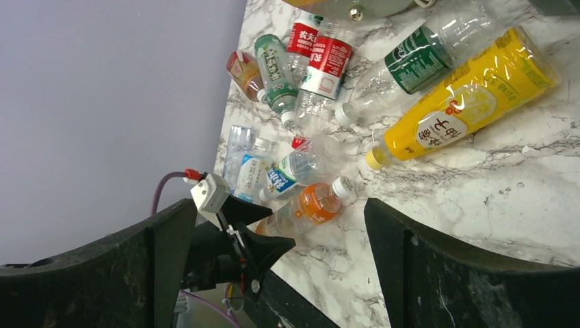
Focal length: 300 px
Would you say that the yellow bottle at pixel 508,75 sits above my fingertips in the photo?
Yes
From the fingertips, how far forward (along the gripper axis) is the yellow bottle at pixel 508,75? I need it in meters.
0.15 m
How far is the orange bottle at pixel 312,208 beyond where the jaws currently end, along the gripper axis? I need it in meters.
0.16 m
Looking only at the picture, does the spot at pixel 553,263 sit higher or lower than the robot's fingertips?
Lower
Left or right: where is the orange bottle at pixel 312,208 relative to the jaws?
Right
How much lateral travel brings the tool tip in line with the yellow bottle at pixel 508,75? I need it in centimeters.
20 cm right
